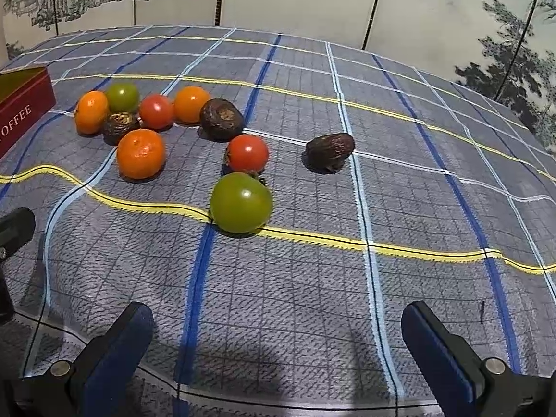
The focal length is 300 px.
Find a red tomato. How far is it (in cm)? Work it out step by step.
Position in the image: (247, 152)
Edges: (226, 151), (269, 156)
Apparent span = sqrt((269 - 226)^2 + (156 - 151)^2) = 43 px
Real span: about 3.2 cm
Distance = focal length * real span / apparent span = 300 * 3.2 / 43 = 22.3 cm
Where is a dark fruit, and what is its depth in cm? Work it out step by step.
Position in the image: (329, 150)
Edges: (304, 155), (353, 151)
Apparent span = sqrt((353 - 304)^2 + (155 - 151)^2) = 49 px
Real span: about 4.0 cm
Distance = focal length * real span / apparent span = 300 * 4.0 / 49 = 24.5 cm
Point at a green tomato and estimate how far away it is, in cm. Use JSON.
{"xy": [240, 202], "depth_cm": 16.9}
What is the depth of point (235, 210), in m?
0.170
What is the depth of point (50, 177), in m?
0.189
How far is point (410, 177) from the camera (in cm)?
25.7
